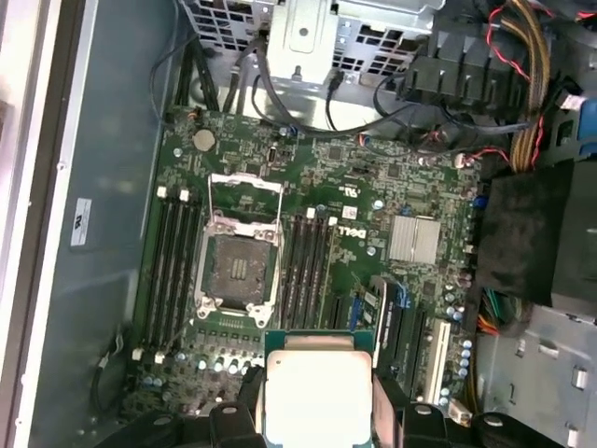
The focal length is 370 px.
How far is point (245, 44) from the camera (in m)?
0.341
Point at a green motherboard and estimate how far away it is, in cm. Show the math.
Location: (281, 229)
Edge pixels: (143, 262), (462, 306)
Size in pixels = sqrt((462 - 143)**2 + (306 - 262)**2) = 322 px
True size ~ 30.6 cm
Distance = focal length * true size / size in pixels = 370 * 30.6 / 322 = 35.2 cm
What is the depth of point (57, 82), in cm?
19.4
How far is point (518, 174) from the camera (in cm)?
29.8
